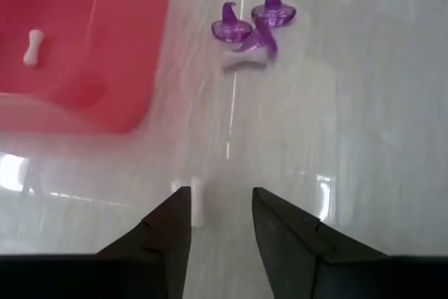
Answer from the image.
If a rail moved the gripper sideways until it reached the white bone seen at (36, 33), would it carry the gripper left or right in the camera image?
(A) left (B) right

A

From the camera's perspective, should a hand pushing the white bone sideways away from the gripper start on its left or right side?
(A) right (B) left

A

